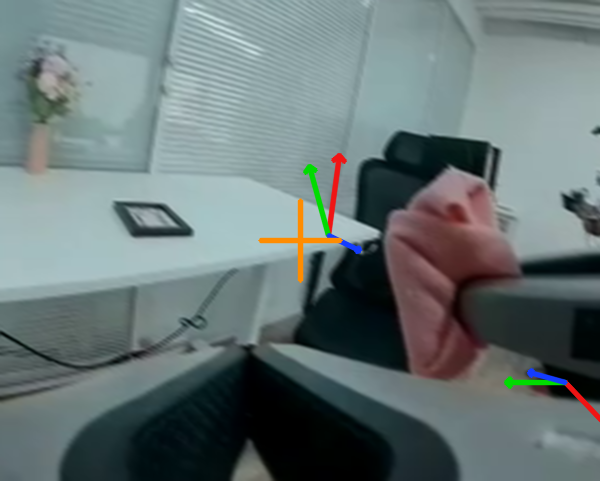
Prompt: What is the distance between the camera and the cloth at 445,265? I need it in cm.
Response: 14.4 cm

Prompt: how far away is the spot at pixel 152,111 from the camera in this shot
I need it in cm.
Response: 88.6 cm

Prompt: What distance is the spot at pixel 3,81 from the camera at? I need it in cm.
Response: 53.9 cm

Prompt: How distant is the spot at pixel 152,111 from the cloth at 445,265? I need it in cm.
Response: 99.0 cm

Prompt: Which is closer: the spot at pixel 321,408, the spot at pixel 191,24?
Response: the spot at pixel 321,408

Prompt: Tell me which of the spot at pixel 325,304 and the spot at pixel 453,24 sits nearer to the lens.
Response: the spot at pixel 325,304

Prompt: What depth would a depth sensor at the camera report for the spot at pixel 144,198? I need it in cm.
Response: 69.9 cm

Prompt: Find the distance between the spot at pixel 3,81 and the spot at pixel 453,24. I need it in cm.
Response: 314.0 cm

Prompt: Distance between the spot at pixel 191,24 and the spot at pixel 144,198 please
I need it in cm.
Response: 60.3 cm

